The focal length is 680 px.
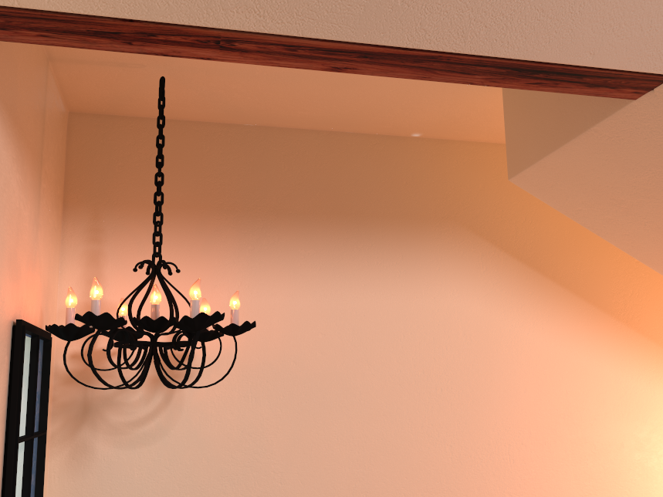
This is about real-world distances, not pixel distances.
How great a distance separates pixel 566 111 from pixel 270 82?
3.29ft

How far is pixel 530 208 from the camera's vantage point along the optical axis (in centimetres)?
298

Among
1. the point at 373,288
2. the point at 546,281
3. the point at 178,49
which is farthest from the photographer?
the point at 546,281

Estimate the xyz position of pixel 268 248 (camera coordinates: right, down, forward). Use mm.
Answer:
(-244, 2, 2671)

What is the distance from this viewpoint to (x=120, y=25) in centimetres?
136

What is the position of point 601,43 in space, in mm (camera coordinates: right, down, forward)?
(587, -444, 1517)

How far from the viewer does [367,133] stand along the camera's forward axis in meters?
2.89

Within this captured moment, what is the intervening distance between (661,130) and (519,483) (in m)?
1.55

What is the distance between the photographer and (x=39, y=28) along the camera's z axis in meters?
1.36

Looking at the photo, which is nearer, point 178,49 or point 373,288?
point 178,49

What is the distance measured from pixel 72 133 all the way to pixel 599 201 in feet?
6.23

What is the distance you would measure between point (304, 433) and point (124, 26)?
5.44ft

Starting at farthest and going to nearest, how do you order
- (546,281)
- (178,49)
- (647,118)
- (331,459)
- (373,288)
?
(546,281), (373,288), (331,459), (647,118), (178,49)

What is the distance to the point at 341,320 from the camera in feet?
8.75

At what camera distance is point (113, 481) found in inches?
93.1

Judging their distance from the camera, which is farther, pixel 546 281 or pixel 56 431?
pixel 546 281

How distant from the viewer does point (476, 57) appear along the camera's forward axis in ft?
4.94

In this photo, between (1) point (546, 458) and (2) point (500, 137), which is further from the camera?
(2) point (500, 137)

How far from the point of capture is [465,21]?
144cm

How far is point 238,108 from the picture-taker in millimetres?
2637

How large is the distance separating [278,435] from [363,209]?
37.9 inches

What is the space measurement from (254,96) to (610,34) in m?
1.36

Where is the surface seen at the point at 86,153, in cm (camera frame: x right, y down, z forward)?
(-93, -36, 261)
